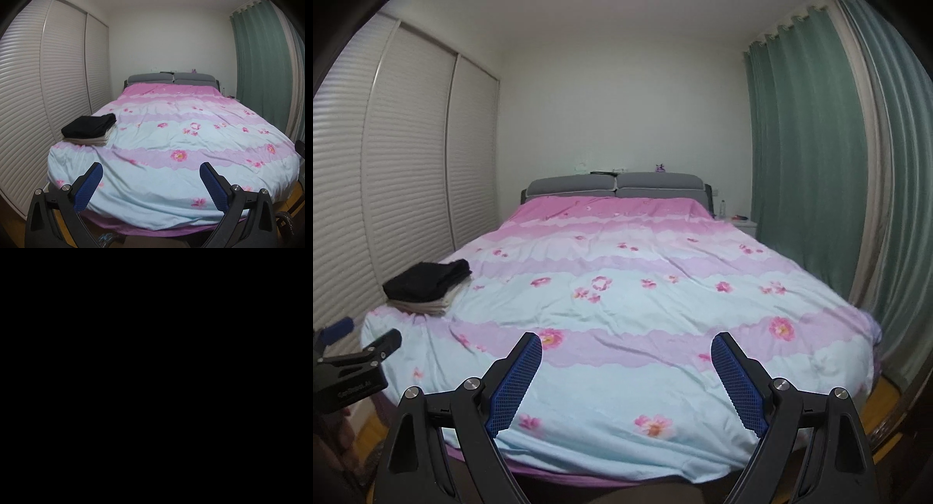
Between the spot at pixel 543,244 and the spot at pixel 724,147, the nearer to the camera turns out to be the spot at pixel 543,244.
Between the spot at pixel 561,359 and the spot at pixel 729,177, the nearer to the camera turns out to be the spot at pixel 561,359.
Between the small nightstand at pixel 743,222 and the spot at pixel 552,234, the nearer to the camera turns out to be the spot at pixel 552,234.
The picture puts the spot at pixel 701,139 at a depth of 7.3 feet.
